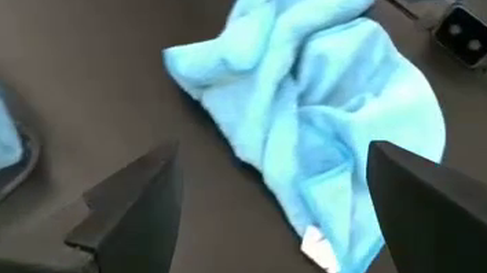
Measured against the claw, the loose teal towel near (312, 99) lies right.
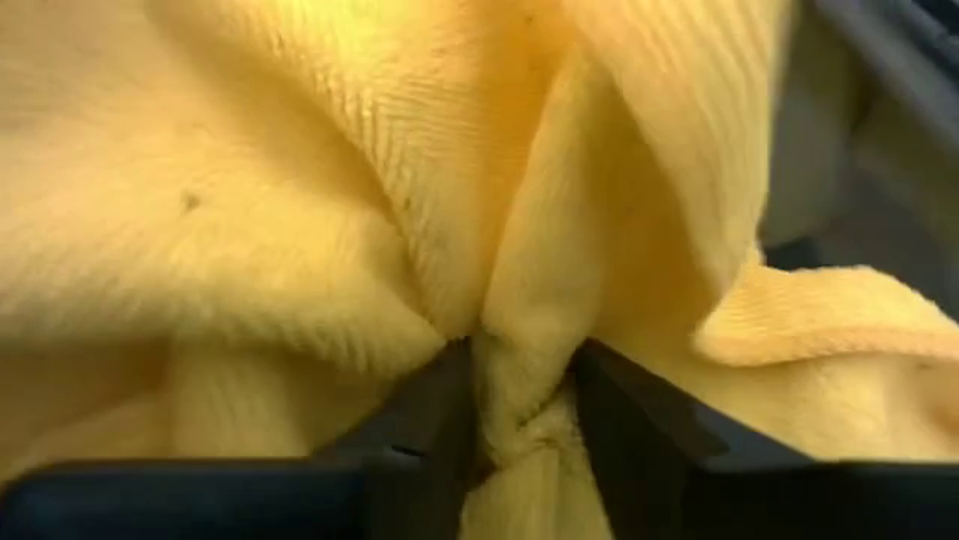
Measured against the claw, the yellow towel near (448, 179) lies left.
